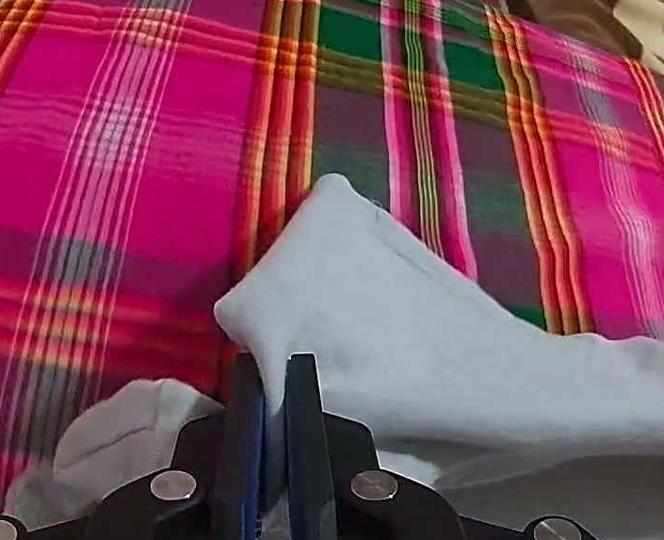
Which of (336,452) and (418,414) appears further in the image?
(418,414)

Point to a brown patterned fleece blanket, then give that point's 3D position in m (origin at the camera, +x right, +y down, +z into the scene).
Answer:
(661, 24), at (0.772, -0.535, 1.101)

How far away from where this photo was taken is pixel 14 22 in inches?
9.57

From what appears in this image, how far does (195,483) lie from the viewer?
0.259ft

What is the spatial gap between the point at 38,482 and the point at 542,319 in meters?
0.22

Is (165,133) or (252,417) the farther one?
(165,133)

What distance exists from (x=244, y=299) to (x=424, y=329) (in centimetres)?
5.1

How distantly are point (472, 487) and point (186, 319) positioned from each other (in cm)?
11.4

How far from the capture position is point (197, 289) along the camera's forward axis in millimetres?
213

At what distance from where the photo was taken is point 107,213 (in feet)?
0.71

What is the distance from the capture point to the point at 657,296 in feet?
0.95

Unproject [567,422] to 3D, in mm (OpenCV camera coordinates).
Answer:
(69, 45, 157)

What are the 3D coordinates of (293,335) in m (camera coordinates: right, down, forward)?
(-0.010, 0.017, 0.146)

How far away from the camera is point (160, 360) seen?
0.644 feet

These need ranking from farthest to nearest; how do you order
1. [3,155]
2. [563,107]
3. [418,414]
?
[563,107], [3,155], [418,414]

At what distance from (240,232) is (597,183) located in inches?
8.36

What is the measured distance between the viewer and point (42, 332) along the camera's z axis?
0.613 feet

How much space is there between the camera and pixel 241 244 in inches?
8.95
